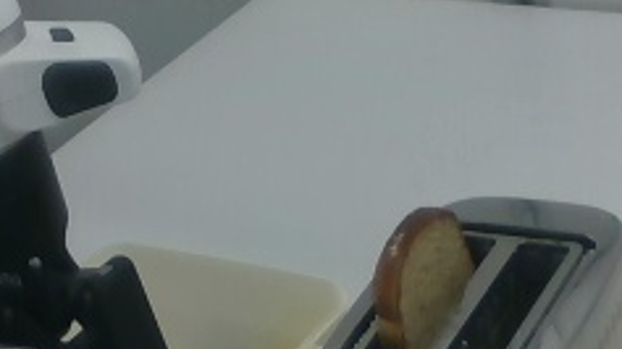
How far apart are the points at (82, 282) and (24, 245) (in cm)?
3.1
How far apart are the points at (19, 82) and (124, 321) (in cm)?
11.7
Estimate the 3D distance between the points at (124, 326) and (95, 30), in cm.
13.4
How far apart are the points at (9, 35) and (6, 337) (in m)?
0.153
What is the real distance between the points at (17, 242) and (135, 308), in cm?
6.1
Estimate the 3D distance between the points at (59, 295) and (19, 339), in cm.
4.2
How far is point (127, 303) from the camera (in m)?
0.723
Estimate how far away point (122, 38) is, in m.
0.712
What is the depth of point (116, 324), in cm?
71.5
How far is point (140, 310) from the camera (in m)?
0.728
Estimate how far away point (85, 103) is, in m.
0.698
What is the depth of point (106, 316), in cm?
71.2
